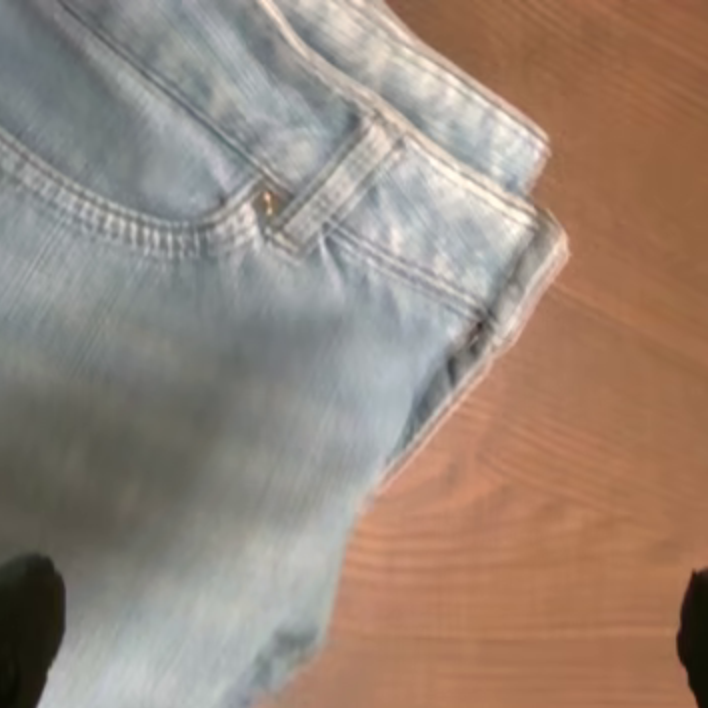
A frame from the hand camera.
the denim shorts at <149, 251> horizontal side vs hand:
left
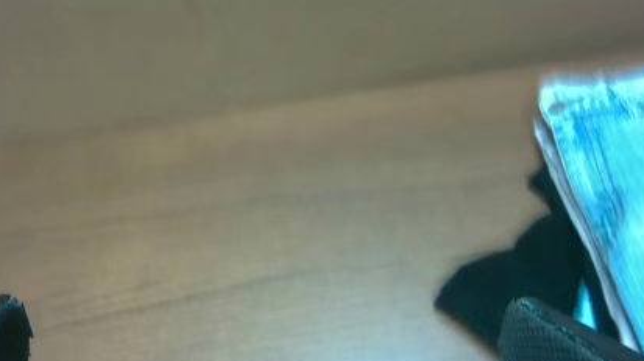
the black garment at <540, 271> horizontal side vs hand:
right
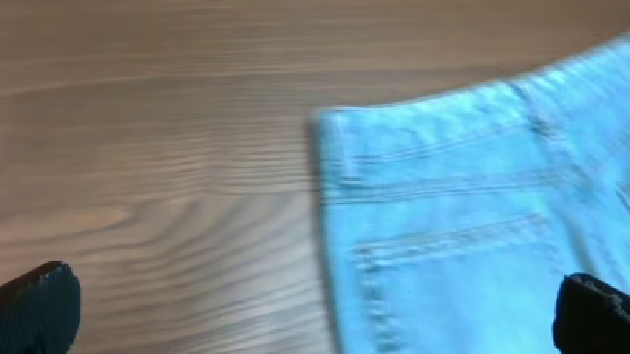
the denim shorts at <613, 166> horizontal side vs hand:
right
